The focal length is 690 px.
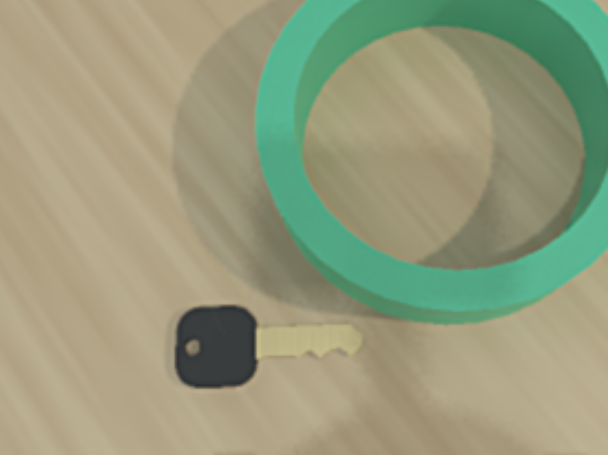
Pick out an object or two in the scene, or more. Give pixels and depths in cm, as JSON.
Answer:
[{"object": "key", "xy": [246, 345], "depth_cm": 17.2}]

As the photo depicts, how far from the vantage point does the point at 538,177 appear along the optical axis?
18.0 cm

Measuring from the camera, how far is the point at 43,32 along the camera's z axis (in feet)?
0.671

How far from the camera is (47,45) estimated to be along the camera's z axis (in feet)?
0.667

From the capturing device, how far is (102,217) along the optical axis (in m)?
0.188

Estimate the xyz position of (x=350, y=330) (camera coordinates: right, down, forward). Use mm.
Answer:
(12, 25, 171)

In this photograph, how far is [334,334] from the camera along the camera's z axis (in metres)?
0.171

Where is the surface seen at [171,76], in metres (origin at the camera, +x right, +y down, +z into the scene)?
(-0.037, -0.043, 0.197)

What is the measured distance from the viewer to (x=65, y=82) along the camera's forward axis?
200 mm

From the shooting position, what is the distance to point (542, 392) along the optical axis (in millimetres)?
165

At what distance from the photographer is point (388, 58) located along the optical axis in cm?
19.3
